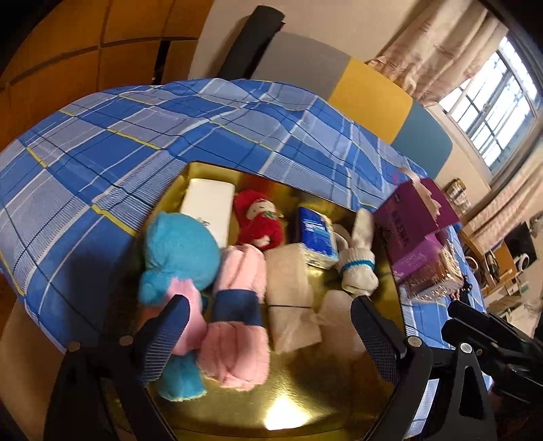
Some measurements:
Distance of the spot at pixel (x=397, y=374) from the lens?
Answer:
0.06 metres or so.
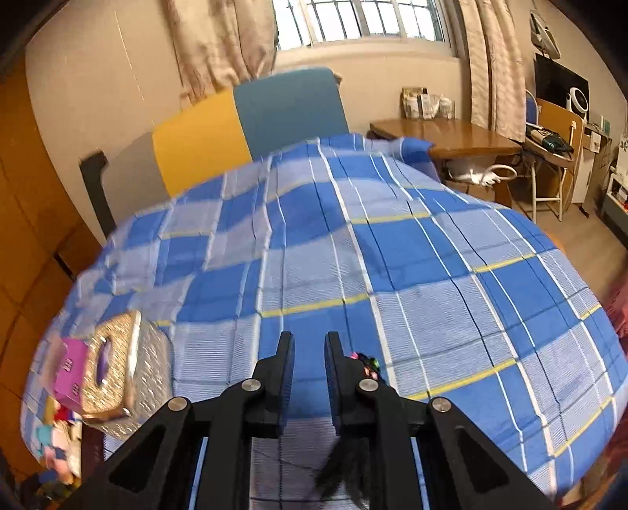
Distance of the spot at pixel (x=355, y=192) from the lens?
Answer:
0.48 metres or so.
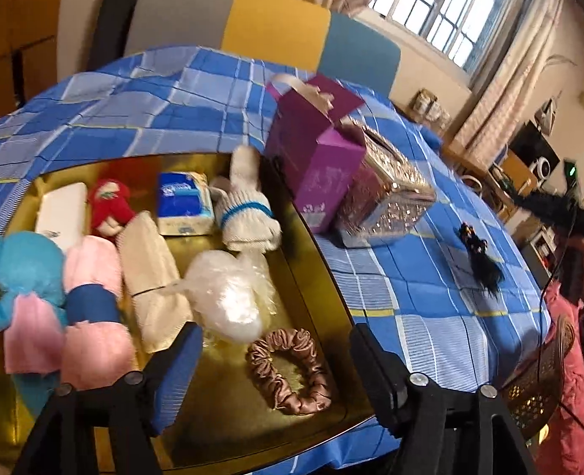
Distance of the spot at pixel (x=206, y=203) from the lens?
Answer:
0.24 metres or so.
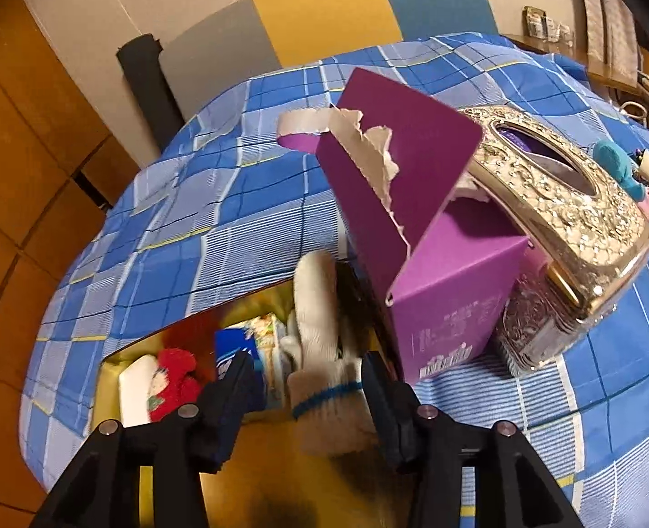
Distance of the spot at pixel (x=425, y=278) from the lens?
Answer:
0.08 metres or so.
